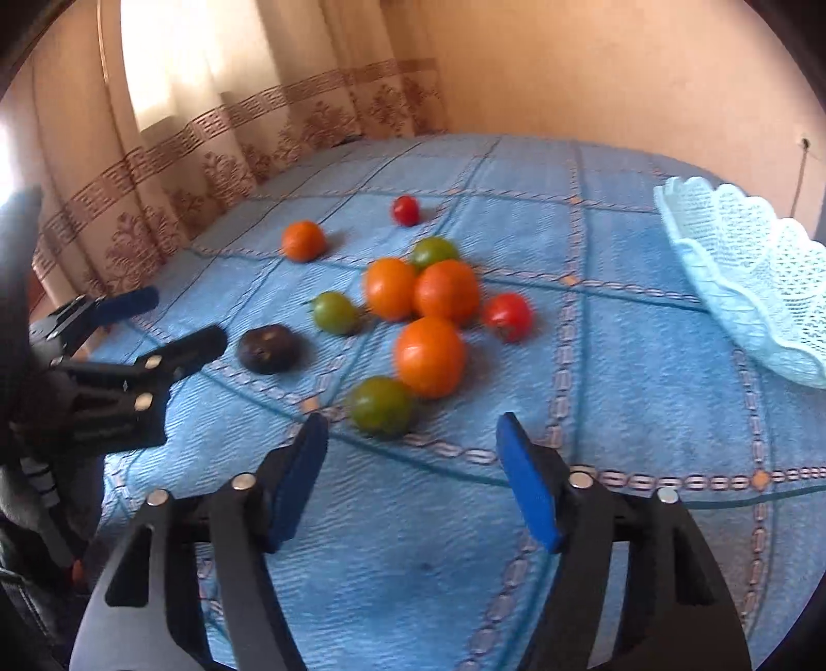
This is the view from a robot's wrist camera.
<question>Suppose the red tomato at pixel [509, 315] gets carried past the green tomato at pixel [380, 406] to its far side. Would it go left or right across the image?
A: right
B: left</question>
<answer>B</answer>
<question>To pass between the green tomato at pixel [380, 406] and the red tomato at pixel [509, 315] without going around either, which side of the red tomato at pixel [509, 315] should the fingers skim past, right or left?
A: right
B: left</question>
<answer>B</answer>
